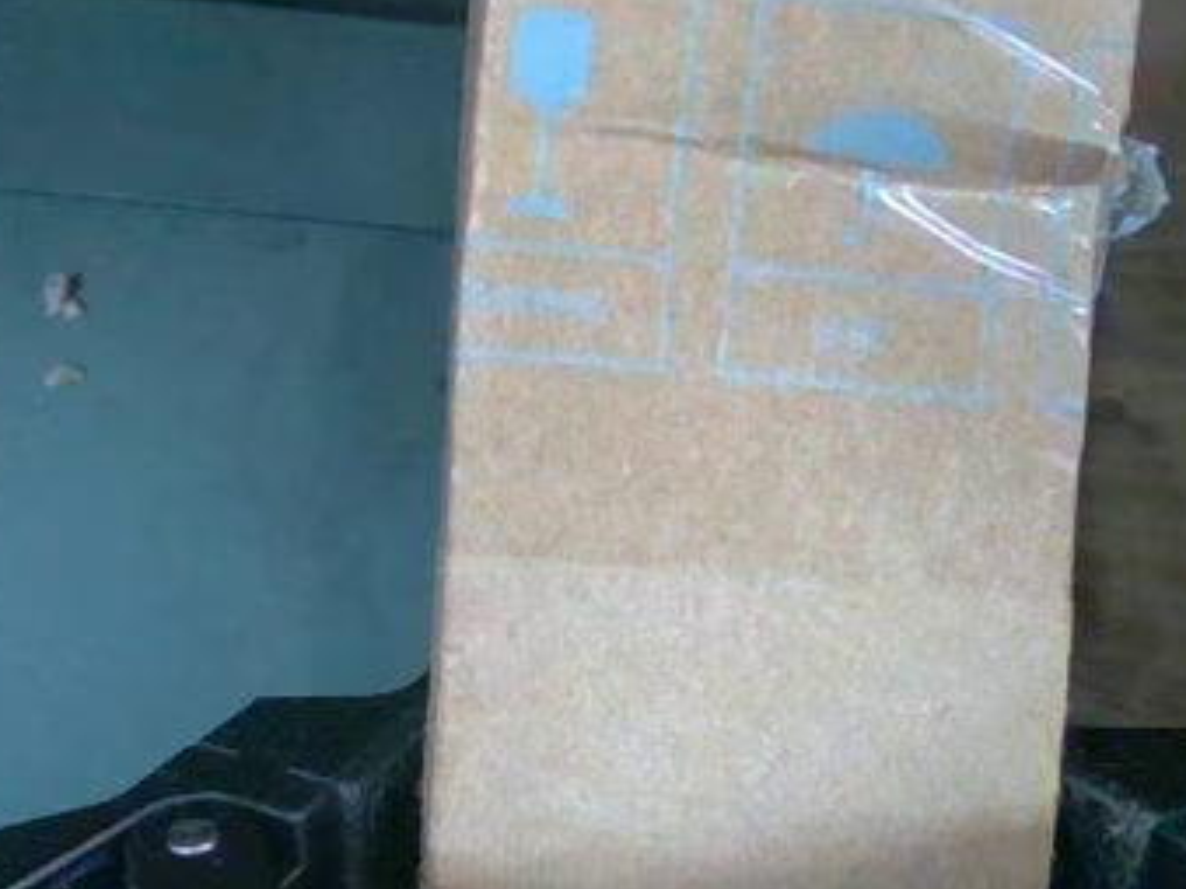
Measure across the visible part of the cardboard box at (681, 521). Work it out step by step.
True size ≈ 5.1 cm
Edges: (449, 506), (1067, 547)
Apparent size = √((1067 − 449)² + (547 − 506)²) = 619 px
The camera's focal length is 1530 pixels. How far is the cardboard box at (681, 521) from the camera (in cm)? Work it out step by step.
Depth = focal length × true size / apparent size = 1530 × 5.1 / 619 = 12.6 cm
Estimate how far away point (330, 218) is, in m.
0.291
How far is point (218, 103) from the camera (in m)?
0.285
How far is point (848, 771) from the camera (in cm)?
12.7
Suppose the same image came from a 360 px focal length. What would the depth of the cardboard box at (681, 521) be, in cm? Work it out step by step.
Depth = focal length × true size / apparent size = 360 × 5.1 / 619 = 3.0 cm
